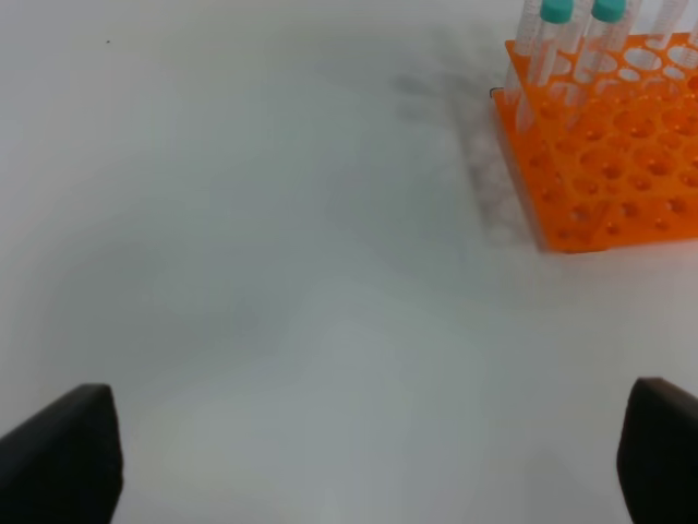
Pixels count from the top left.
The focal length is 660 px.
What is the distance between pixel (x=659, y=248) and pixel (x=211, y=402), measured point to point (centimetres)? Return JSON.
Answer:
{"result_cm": 30.0}
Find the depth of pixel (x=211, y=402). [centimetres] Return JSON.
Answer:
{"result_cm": 35.4}
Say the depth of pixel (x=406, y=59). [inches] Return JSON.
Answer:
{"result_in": 22.0}
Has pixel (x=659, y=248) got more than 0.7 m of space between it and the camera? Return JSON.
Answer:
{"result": false}
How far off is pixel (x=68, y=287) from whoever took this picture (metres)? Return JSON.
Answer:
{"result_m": 0.397}
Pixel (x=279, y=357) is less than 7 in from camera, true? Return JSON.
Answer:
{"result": false}
